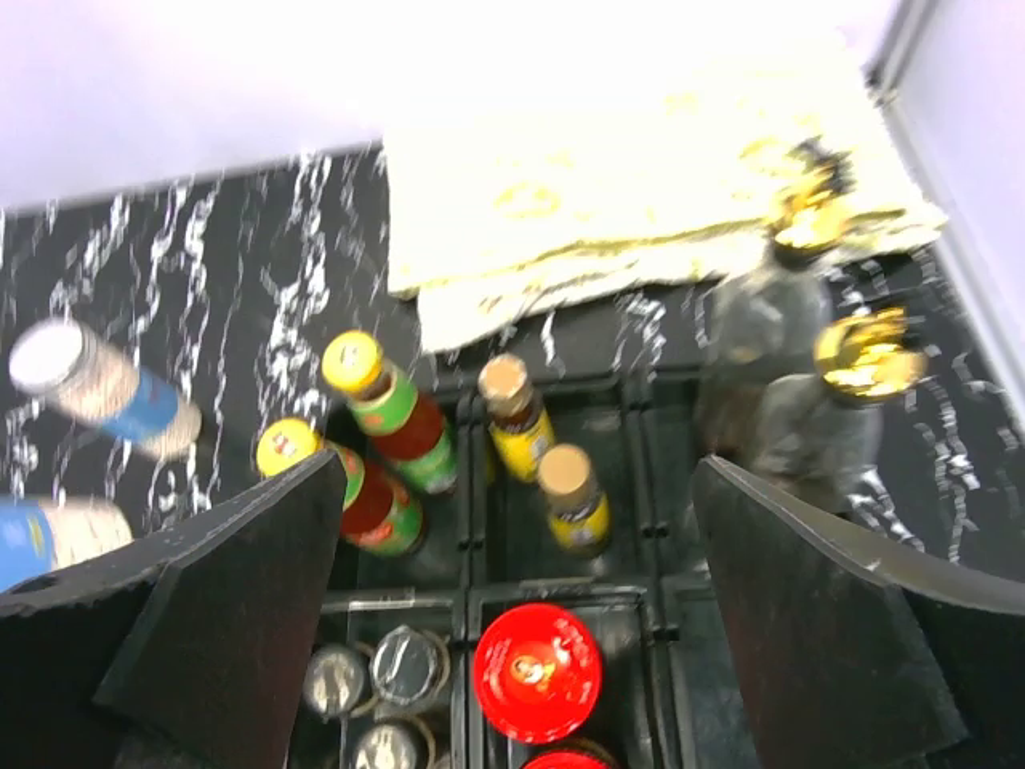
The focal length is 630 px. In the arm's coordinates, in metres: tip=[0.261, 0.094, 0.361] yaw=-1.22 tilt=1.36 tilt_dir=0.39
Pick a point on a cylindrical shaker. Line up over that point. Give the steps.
Cylindrical shaker: pixel (66, 367)
Going straight down, the gripper lands at: (602, 636)
Gap right in the image ≈ -0.363 m
Gap up in the image ≈ 0.174 m
Image right, in the arm's axes = (cos(yaw), sin(yaw)) = (cos(-1.22), sin(-1.22)) = (0.344, -0.939)
Image up, in the arm's axes = (-sin(yaw), cos(yaw)) = (0.939, 0.344)
Move = gap right · image right + gap up · image up = -0.363 · (0.344, -0.939) + 0.174 · (0.939, 0.344) = (0.039, 0.401) m
New position = tip + move = (0.261, 0.094) + (0.039, 0.401) = (0.300, 0.495) m
Length of the move = √(0.039² + 0.401²) = 0.403 m
Already lined up (within 0.02 m)? 0.403 ≥ 0.02, so no
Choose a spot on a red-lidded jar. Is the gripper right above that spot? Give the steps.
Red-lidded jar: pixel (538, 657)
Going straight down, the gripper lands at: (602, 636)
Gap right in the image ≈ -0.026 m
Gap up in the image ≈ -0.024 m
Image right, in the arm's axes = (cos(yaw), sin(yaw)) = (cos(-1.22), sin(-1.22)) = (0.344, -0.939)
Image up, in the arm's axes = (-sin(yaw), cos(yaw)) = (0.939, 0.344)
Move = gap right · image right + gap up · image up = -0.026 · (0.344, -0.939) + (-0.024) · (0.939, 0.344) = (-0.031, 0.016) m
New position = tip + move = (0.261, 0.094) + (-0.031, 0.016) = (0.230, 0.110) m
Length of the move = √((-0.031)² + 0.016²) = 0.035 m
Lined up (within 0.02 m)? 0.035 ≥ 0.02, so no
